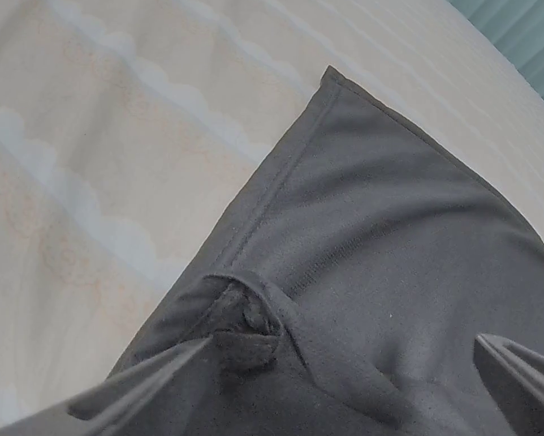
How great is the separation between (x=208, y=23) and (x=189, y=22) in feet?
0.047

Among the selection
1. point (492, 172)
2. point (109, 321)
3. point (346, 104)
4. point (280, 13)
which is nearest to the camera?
point (109, 321)

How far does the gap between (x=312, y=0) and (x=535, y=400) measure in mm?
363

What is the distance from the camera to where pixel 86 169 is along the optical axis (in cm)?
12.2

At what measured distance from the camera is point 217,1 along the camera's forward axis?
8.05 inches

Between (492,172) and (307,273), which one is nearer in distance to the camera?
(307,273)

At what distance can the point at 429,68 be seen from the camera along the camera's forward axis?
313 mm

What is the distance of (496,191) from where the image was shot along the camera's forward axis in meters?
0.228

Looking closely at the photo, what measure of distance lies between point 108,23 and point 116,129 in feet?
0.286

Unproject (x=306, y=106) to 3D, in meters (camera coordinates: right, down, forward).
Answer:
(0.021, -0.076, 0.190)

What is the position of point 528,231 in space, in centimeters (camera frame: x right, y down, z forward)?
(25.5, 1.8, 22.3)

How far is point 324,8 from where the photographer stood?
0.887 feet

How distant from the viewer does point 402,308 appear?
0.141 meters

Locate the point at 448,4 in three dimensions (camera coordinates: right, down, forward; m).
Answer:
(0.531, -0.693, 0.685)

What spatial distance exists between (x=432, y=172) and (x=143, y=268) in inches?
7.90

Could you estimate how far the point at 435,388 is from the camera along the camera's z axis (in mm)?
121

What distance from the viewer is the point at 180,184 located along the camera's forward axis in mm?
136

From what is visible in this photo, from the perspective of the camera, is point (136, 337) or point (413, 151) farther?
point (413, 151)

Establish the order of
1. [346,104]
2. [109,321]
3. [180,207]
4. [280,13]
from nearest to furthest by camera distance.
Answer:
[109,321] → [180,207] → [346,104] → [280,13]

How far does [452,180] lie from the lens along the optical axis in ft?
0.674

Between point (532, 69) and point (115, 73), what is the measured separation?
1.653m

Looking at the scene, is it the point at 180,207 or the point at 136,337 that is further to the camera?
the point at 180,207
